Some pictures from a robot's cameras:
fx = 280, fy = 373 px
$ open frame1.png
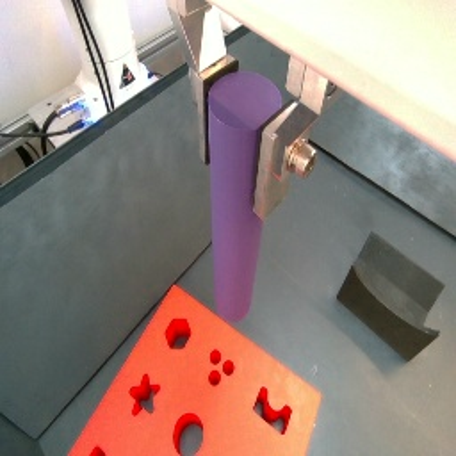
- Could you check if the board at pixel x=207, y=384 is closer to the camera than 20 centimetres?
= no
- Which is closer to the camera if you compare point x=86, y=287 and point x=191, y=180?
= point x=86, y=287
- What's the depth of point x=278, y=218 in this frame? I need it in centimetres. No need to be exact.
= 54
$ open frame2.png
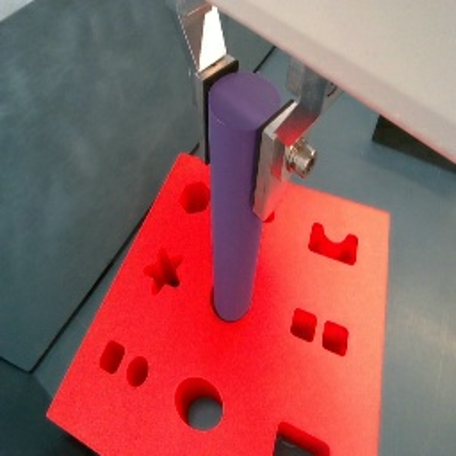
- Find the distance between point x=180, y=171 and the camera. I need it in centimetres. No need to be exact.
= 32
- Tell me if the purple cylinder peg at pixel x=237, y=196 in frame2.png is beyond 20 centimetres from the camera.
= no
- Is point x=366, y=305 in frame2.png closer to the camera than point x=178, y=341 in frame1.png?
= yes
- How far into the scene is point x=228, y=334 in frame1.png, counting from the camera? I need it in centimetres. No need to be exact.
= 38
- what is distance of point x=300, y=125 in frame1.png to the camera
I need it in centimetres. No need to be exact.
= 11
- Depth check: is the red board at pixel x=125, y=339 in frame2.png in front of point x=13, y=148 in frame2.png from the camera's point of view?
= yes
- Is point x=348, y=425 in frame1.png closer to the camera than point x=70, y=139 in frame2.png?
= no
